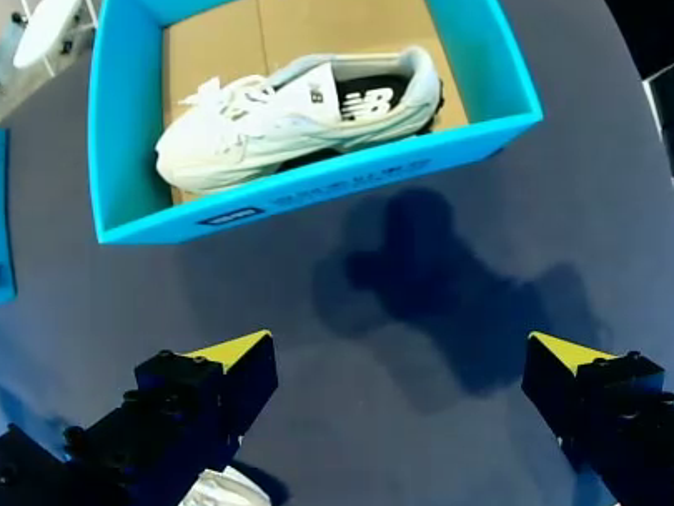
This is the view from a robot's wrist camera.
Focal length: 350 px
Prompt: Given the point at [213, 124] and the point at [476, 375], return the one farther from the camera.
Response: The point at [476, 375]

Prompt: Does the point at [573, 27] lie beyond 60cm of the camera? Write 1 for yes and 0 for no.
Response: 0

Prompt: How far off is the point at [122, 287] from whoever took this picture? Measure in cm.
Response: 39.6cm

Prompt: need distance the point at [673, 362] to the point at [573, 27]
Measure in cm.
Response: 55.0cm

